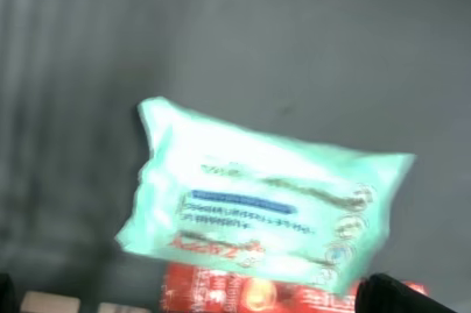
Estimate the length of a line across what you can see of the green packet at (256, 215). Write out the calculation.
True span ≈ 7.0 cm
Opposite edges: (243, 273), (275, 135)
Apparent span = √((275 − 243)² + (273 − 135)²) = 142 px
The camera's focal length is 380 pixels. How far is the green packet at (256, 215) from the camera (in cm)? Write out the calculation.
Depth = focal length × true span / apparent span = 380 × 7.0 / 142 = 18.7 cm
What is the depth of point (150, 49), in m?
0.173
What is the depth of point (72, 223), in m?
0.193
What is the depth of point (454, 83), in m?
0.191
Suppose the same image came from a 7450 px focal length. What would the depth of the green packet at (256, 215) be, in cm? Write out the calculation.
Depth = focal length × true span / apparent span = 7450 × 7.0 / 142 = 367.3 cm
